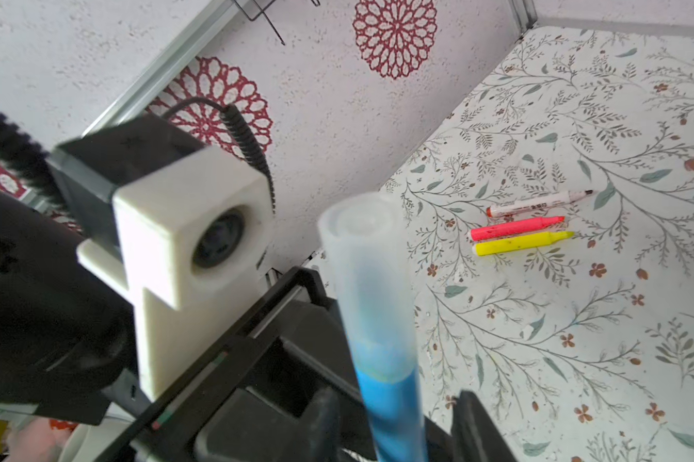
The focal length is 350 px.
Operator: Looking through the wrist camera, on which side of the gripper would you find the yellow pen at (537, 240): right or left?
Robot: right
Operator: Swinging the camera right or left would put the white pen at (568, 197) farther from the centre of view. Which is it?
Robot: left
